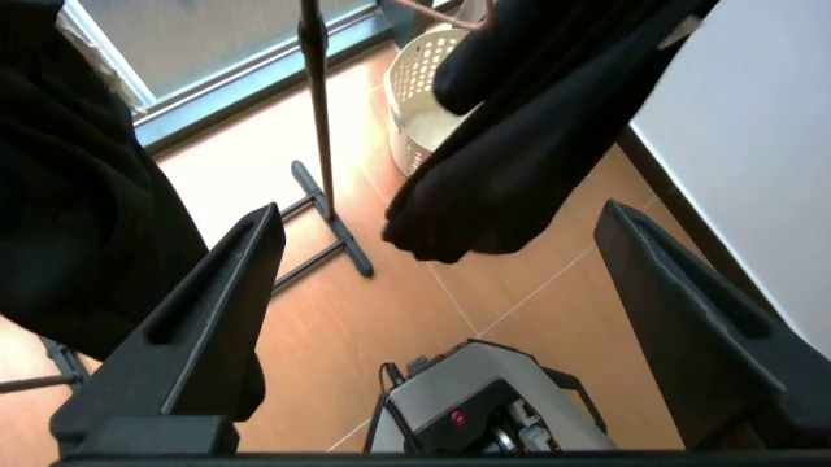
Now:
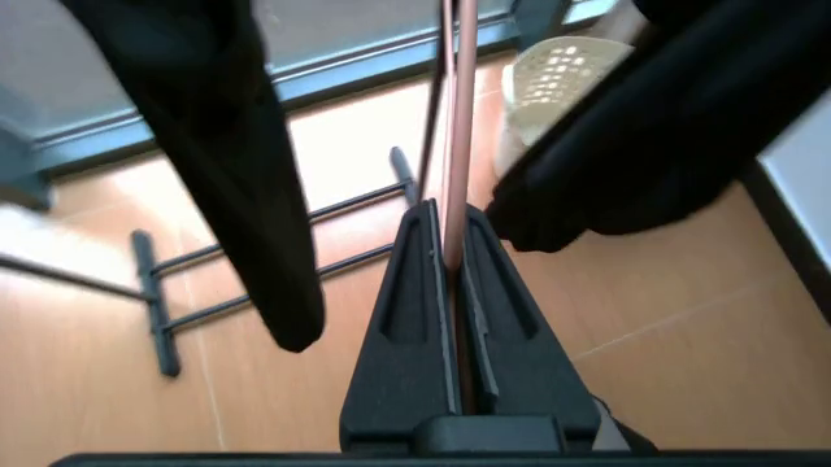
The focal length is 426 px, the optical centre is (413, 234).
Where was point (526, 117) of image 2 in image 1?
[414, 106]
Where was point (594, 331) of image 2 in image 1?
[513, 290]
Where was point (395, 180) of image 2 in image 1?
[304, 194]
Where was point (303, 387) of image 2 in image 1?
[261, 414]
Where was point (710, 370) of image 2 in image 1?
[611, 298]
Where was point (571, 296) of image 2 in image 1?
[488, 264]
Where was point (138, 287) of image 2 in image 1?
[54, 366]
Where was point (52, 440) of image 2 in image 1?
out of view
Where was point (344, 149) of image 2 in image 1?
[244, 172]
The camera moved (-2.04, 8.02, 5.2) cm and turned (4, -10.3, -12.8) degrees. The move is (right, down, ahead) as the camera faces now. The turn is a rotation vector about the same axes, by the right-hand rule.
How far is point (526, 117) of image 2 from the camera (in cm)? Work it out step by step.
Match in image 1: (414, 106)
Lens distortion: small
Corrected for the turn = (414, 106) rotated by (-4, 10.3, 12.8) degrees = (516, 147)
Shift in y = 147 - 117 = 30 px
Pixels from centre = 147 - 234 = -87 px
Depth = (focal length * move down - pixels from centre * move ahead) / shift = (426 * 8.02 - (-87) * 5.2) / 30 = (3416.52 - (-452.4)) / 30 = 3868.92 / 30 = 129.0 cm
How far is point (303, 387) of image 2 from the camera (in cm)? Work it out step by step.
Match in image 1: (261, 414)
Lens distortion: small
Corrected for the turn = (261, 414) rotated by (-4, 10.3, 12.8) degrees = (302, 410)
Shift in y = 410 - 387 = 23 px
Pixels from centre = 410 - 234 = 176 px
Depth = (focal length * move down - pixels from centre * move ahead) / shift = (426 * 8.02 - 176 * 5.2) / 23 = (3416.52 - 915.2) / 23 = 2501.32 / 23 = 108.8 cm
